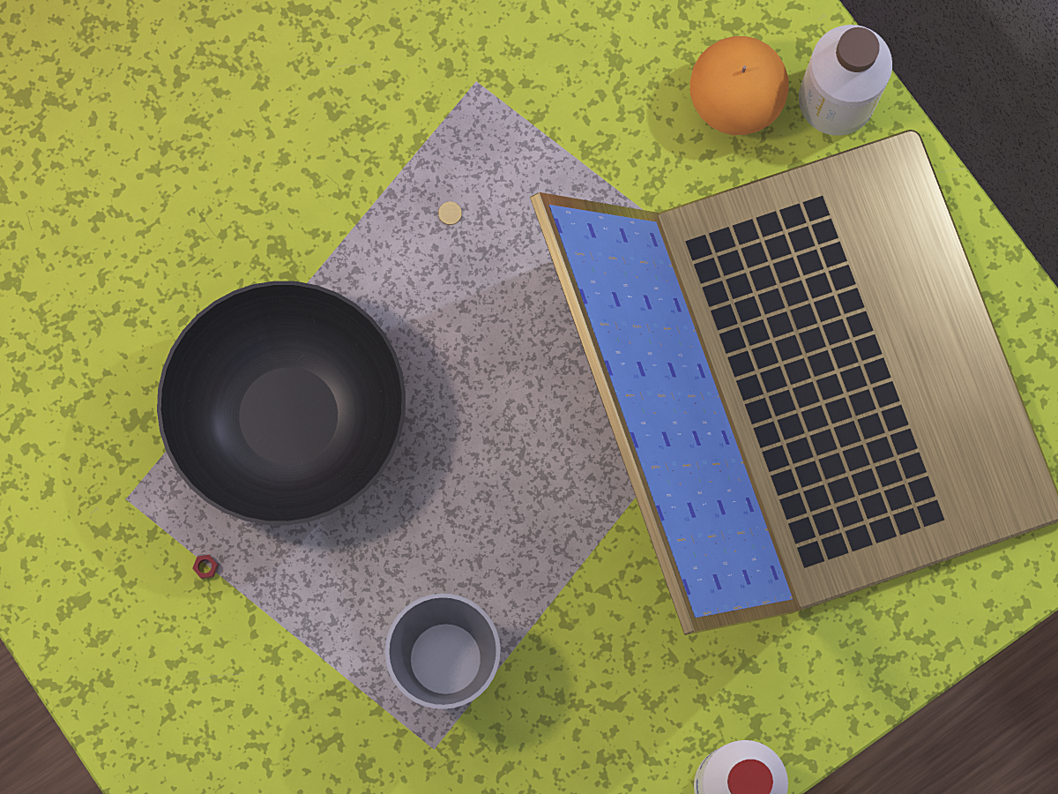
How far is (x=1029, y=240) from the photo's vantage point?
2.314 meters

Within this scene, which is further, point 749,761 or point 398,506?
point 398,506

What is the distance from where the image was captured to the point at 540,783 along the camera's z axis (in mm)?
1777

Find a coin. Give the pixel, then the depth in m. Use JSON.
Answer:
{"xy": [450, 213], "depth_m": 1.855}

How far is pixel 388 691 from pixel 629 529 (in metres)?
0.216

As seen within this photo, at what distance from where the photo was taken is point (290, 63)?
187.9 centimetres

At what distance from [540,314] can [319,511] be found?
0.230 m

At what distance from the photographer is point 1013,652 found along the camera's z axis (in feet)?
8.153

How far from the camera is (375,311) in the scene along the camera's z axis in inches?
72.52

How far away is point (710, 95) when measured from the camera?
1815 millimetres

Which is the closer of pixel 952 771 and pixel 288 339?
pixel 288 339

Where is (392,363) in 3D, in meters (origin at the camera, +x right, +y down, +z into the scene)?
(-0.100, -0.024, 1.779)

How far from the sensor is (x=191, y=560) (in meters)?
1.806

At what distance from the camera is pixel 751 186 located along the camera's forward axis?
1.849 m

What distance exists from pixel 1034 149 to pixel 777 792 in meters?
0.744

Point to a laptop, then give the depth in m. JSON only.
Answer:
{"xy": [800, 382], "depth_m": 1.821}

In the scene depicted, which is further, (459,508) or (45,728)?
(45,728)

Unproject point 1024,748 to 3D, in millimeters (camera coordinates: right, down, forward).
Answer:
(504, 357, 2467)
